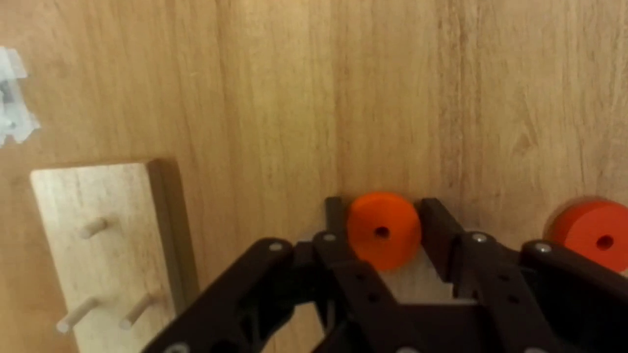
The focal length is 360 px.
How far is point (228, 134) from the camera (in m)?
0.163
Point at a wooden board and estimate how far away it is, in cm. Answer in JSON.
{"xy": [98, 194], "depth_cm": 16.1}
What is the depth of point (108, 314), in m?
0.175
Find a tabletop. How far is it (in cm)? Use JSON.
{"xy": [265, 108], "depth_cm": 16.0}
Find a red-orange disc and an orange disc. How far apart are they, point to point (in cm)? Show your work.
Red-orange disc: at (591, 228), depth ~ 16.0 cm
Orange disc: at (384, 250), depth ~ 16.2 cm
Gap in the image plane ~ 9.2 cm
Depth gap = 16.2 - 16.0 = 0.2 cm
Straight-line distance = sqrt(gap in the image plane**2 + depth gap**2) = sqrt(9.2**2 + 0.2**2) = 9.2 cm
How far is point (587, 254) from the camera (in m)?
0.163
